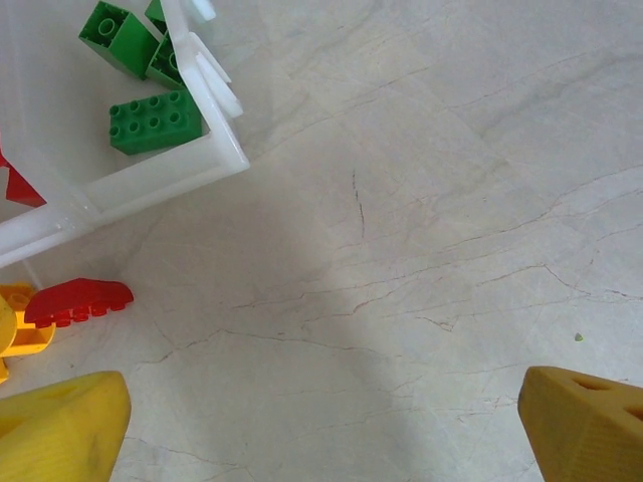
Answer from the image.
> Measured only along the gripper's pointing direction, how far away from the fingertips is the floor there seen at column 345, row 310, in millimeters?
134mm in the pointing direction.
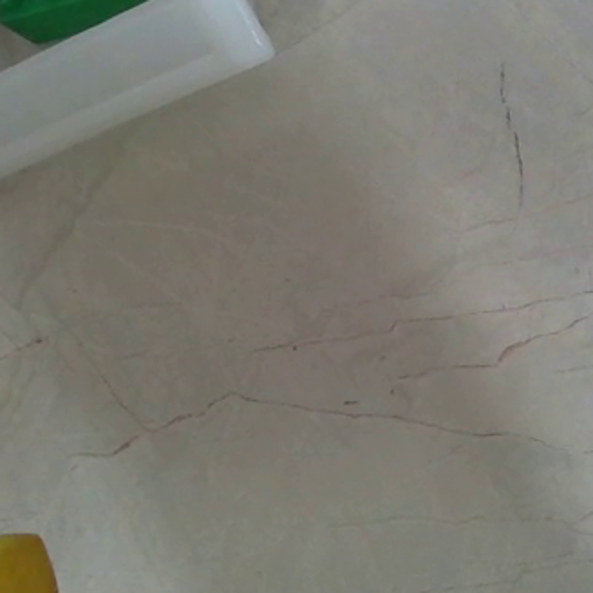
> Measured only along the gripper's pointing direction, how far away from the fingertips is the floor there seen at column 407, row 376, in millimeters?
120mm in the pointing direction.
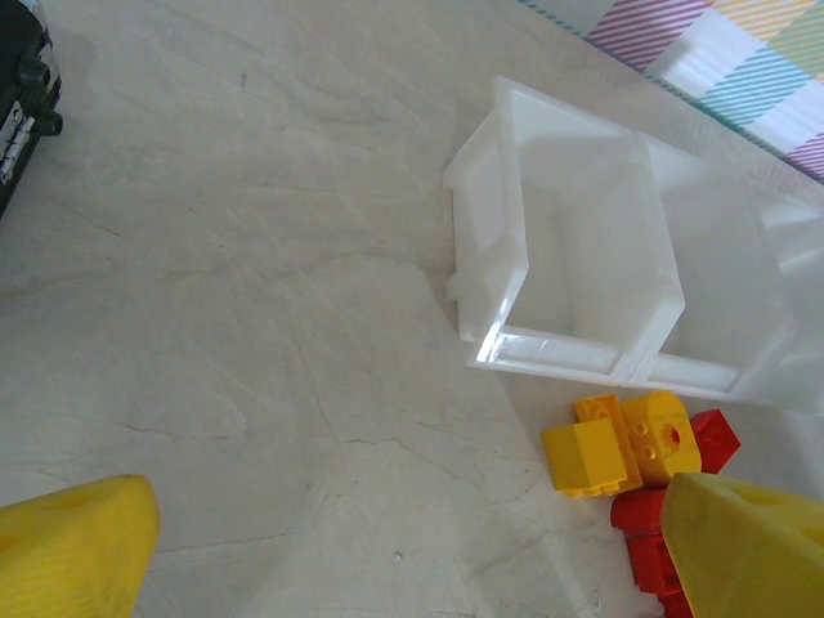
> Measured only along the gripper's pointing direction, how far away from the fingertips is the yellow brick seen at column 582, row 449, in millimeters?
168mm in the pointing direction.
